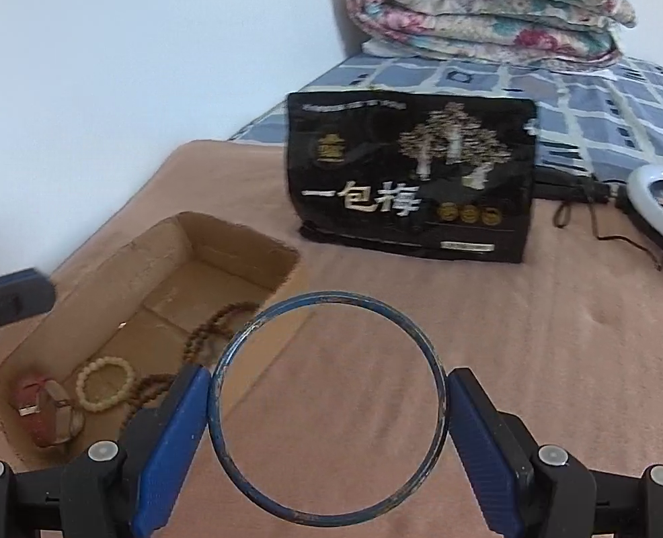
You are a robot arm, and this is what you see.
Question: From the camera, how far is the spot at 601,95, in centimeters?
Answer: Approx. 72 centimeters.

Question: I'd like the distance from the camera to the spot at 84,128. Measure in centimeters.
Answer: Approx. 46 centimeters.

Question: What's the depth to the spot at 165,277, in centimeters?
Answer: Approx. 40 centimeters.

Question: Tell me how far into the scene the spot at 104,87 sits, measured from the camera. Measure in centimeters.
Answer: Approx. 47 centimeters.

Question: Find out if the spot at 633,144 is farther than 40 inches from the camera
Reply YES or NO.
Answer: NO.

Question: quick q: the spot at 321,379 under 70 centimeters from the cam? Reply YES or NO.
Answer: YES.

